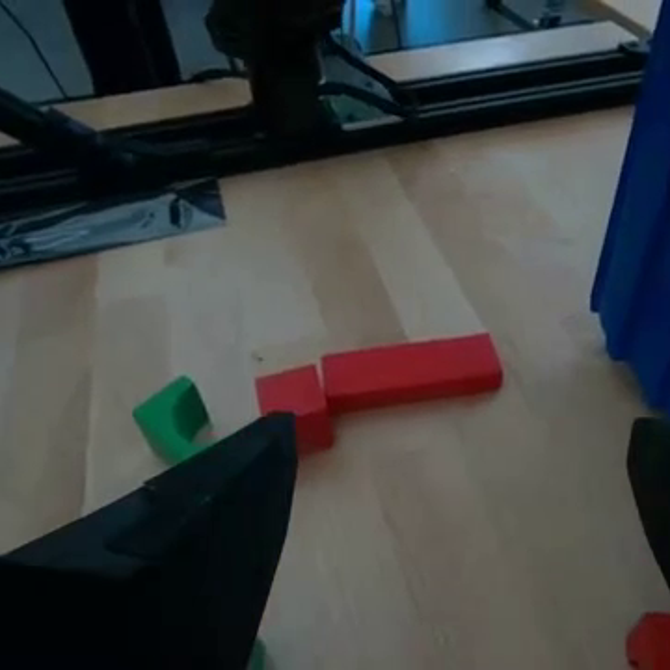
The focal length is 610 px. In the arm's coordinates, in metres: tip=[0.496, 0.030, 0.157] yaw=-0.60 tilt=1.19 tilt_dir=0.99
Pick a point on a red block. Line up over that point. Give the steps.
Red block: at (440, 369)
Spot straight below the gripper: below the image
Offset right in the image ~ 0.001 m
Offset up in the image ~ 0.145 m
Image right, in the arm's axes = (cos(yaw), sin(yaw)) = (cos(-0.60), sin(-0.60)) = (0.825, -0.565)
Image up, in the arm's axes = (-sin(yaw), cos(yaw)) = (0.565, 0.825)
Move = offset right * image right + offset up * image up = 0.001 * (0.825, -0.565) + 0.145 * (0.565, 0.825) = (0.083, 0.119) m
Target = tip + move = (0.496, 0.030) + (0.083, 0.119) = (0.579, 0.149) m
Distance to move = sqrt(0.083**2 + 0.119**2) = 0.145 m
Already lined up (within 0.02 m)? 0.145 >= 0.02, so no
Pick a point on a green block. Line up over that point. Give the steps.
Green block: at (170, 415)
Spot straight below the gripper: below the image
Offset right in the image ~ -0.122 m
Offset up in the image ~ 0.107 m
Image right, in the arm's axes = (cos(yaw), sin(yaw)) = (cos(-0.60), sin(-0.60)) = (0.825, -0.565)
Image up, in the arm's axes = (-sin(yaw), cos(yaw)) = (0.565, 0.825)
Move = offset right * image right + offset up * image up = -0.122 * (0.825, -0.565) + 0.107 * (0.565, 0.825) = (-0.040, 0.157) m
Target = tip + move = (0.496, 0.030) + (-0.040, 0.157) = (0.456, 0.187) m
Distance to move = sqrt((-0.040)**2 + 0.157**2) = 0.162 m
Already lined up (within 0.02 m)? 0.162 >= 0.02, so no
